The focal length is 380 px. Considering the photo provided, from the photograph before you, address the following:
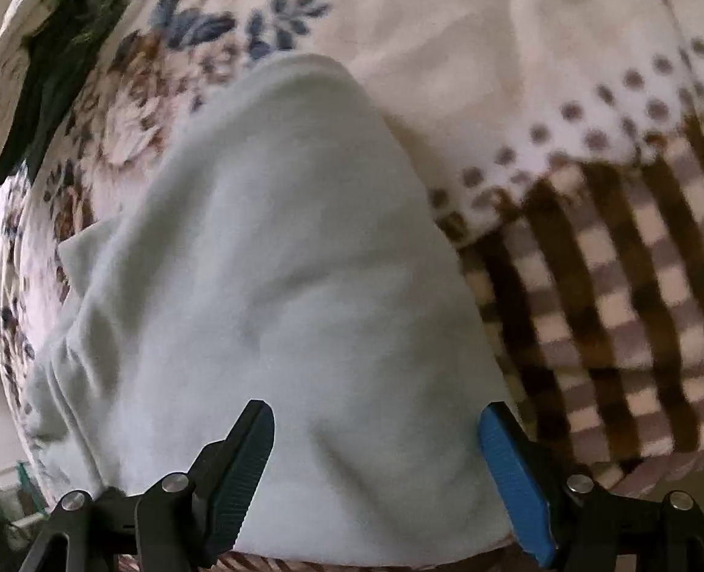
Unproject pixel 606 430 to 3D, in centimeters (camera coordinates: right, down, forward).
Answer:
(11.7, 6.6, 13.4)

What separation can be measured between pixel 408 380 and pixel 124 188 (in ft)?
1.05

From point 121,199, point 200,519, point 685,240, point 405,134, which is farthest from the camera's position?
point 121,199

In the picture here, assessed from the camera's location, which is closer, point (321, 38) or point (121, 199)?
point (321, 38)

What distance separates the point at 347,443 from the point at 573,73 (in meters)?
0.19

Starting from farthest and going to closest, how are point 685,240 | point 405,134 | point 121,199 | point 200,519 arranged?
1. point 121,199
2. point 405,134
3. point 685,240
4. point 200,519

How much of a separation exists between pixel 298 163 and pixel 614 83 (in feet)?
0.49

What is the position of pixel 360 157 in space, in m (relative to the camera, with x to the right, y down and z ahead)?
(0.003, -0.047, 0.130)

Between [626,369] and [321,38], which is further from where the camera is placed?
[321,38]

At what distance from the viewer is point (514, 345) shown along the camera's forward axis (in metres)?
0.16

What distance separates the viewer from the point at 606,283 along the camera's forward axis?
13.6cm

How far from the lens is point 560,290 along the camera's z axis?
0.482 ft

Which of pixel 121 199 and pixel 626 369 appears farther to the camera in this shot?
pixel 121 199

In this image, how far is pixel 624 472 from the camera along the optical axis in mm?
134

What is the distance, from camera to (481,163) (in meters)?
0.16

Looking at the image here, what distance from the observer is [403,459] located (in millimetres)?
115

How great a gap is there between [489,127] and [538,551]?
0.552 ft

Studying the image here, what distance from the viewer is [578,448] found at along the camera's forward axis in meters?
0.14

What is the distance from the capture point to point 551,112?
14.2 centimetres

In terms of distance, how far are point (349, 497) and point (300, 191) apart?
0.11 metres

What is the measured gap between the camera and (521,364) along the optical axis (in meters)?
0.16

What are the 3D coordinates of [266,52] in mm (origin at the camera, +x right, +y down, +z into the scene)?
(-59, -155, 208)

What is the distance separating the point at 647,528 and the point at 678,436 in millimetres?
106
